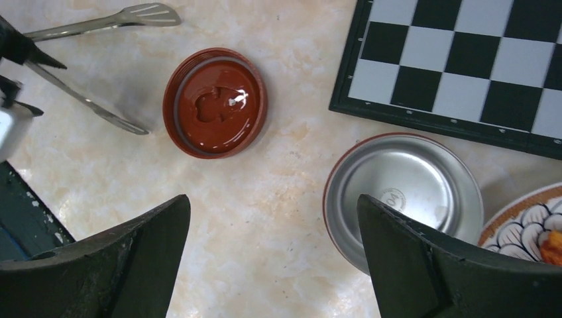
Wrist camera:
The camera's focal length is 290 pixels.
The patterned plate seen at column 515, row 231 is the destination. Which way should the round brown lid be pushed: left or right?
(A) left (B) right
B
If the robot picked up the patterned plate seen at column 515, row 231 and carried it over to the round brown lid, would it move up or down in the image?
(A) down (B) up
B
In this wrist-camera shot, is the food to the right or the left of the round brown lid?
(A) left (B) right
B
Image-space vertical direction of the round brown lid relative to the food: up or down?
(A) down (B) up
B
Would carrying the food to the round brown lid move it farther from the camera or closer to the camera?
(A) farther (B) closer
A
